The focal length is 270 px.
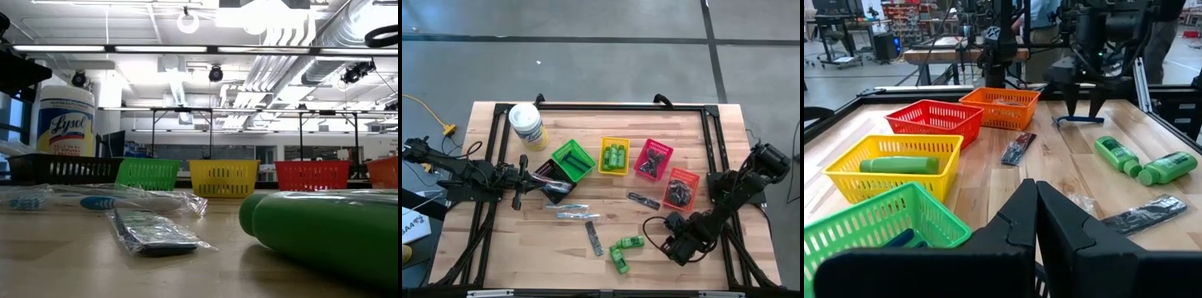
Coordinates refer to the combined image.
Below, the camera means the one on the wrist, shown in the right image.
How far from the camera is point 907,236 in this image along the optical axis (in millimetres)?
341

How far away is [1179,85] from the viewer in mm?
909

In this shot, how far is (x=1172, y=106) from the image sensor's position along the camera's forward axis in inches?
34.92

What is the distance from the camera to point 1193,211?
0.363m

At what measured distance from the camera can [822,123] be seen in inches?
27.12

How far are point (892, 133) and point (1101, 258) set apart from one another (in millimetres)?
675

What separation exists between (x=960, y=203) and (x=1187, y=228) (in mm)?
312

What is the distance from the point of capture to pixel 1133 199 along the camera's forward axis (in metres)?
0.403

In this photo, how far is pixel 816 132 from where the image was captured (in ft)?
2.177

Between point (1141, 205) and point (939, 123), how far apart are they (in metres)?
0.484

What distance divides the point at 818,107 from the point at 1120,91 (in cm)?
87.6

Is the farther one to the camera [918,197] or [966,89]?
[966,89]

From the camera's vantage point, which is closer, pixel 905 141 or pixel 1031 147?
pixel 905 141

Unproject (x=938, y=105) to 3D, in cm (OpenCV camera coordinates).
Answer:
(-15.7, -10.6, 66.4)

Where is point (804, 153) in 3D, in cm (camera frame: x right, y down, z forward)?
(-42.1, 1.0, 58.0)

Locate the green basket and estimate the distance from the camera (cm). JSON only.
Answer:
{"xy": [853, 236], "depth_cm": 31.3}

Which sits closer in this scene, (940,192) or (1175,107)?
(940,192)

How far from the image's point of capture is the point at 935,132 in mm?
533
